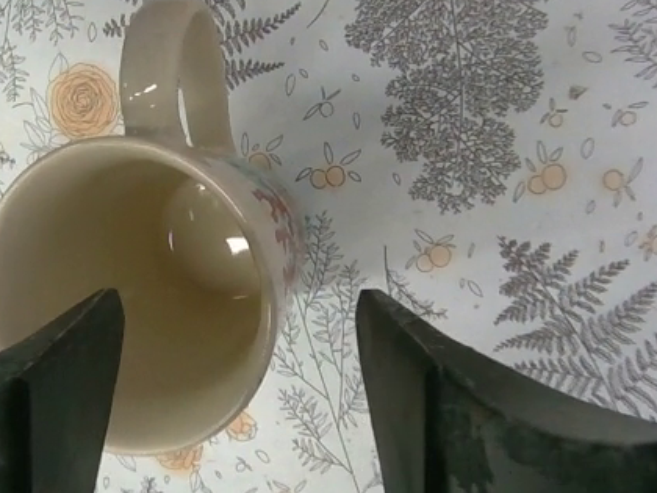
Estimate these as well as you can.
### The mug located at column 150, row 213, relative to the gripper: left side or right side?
left

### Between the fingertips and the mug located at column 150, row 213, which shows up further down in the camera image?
the fingertips

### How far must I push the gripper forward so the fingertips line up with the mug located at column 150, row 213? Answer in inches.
4.2 in

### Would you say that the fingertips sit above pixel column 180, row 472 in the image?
yes

